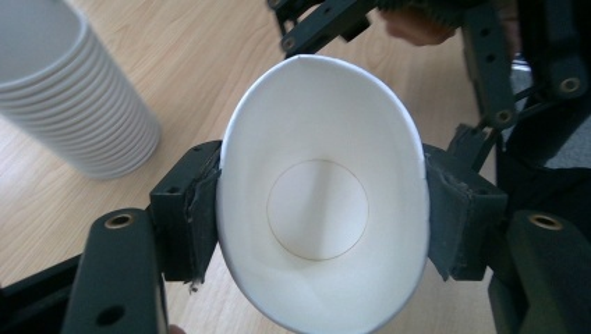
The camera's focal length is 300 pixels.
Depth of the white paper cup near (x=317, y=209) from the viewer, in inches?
Close to 5.3 inches.
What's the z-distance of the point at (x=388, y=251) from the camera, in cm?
The depth is 10.3 centimeters.
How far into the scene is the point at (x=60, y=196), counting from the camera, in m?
Its depth is about 0.231 meters.
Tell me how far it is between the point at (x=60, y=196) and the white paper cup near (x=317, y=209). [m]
0.213 meters
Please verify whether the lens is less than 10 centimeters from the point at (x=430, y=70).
nope
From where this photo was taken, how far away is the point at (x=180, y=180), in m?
Around 0.078 meters.
